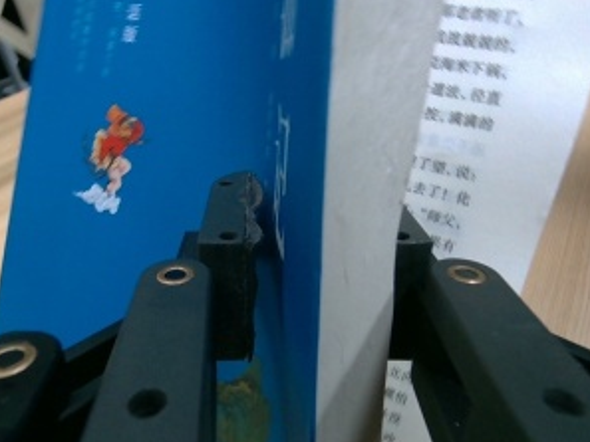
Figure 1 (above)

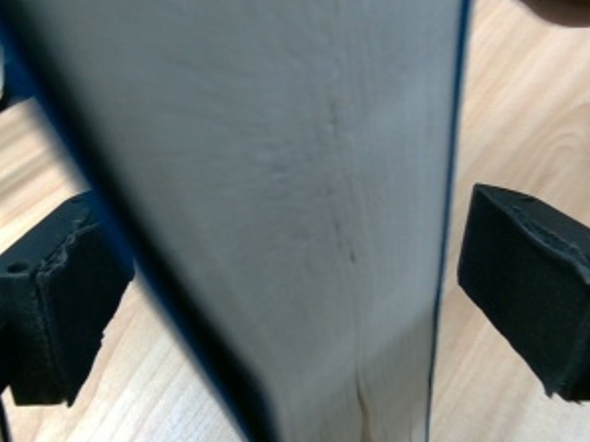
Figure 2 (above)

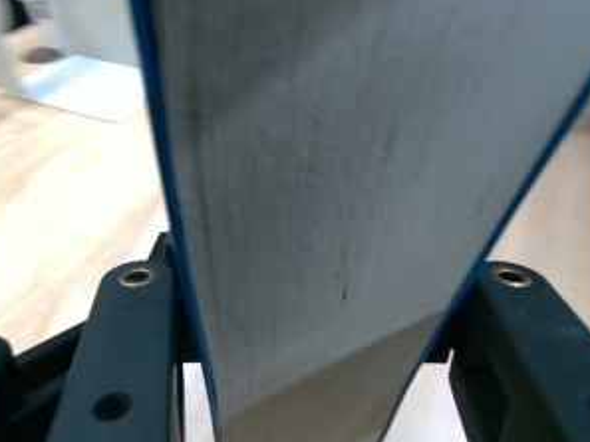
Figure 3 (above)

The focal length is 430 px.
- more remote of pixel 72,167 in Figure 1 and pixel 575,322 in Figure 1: pixel 575,322 in Figure 1
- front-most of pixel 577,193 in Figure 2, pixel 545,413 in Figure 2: pixel 545,413 in Figure 2
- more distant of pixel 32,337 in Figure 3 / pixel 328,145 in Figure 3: pixel 32,337 in Figure 3
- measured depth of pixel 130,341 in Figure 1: 0.06 meters
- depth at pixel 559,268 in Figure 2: 0.08 meters
